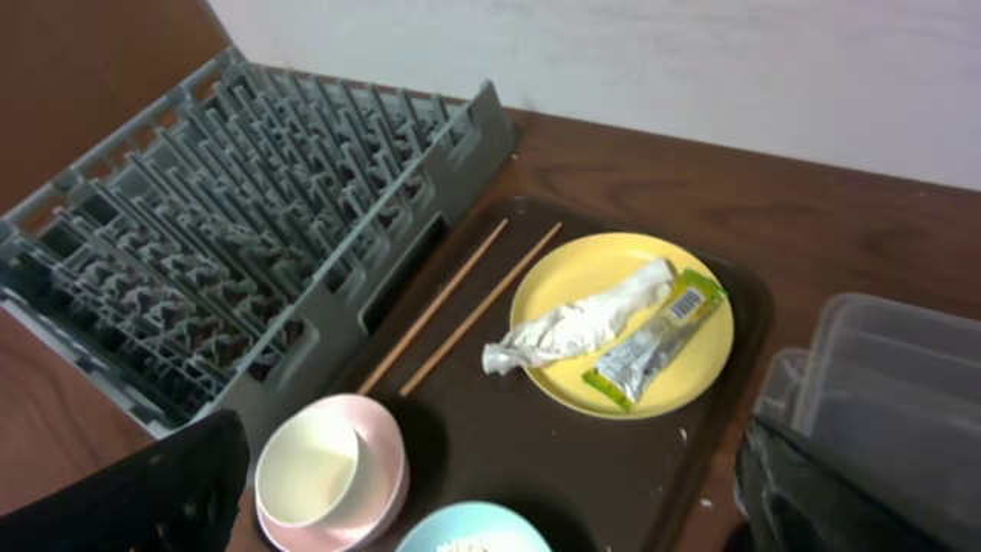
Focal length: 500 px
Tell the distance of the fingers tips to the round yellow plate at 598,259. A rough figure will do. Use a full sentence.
The Euclidean distance from the gripper fingertips to the round yellow plate at 598,259 is 16 inches.
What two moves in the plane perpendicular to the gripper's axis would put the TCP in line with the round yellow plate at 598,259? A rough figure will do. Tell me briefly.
Move 4 inches to the right and 5 inches down.
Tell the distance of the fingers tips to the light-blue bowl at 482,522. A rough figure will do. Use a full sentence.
The Euclidean distance from the gripper fingertips to the light-blue bowl at 482,522 is 11 inches.
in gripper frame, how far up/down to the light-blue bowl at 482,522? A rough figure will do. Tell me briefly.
The gripper should go 9 inches down.
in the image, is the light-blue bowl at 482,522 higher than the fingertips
No.
